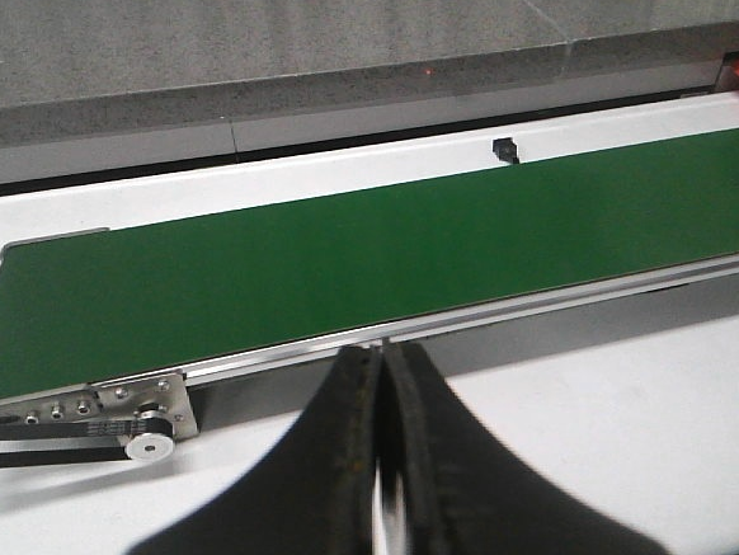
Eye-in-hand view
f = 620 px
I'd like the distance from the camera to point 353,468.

Depth: 77 millimeters.

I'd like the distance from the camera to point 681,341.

Depth: 474 millimeters.

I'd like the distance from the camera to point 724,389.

Depth: 440 millimeters.

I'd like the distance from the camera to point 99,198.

Depth: 635 millimeters.

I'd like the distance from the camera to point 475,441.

Depth: 84 millimeters.

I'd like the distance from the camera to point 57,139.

Depth: 616 millimeters.

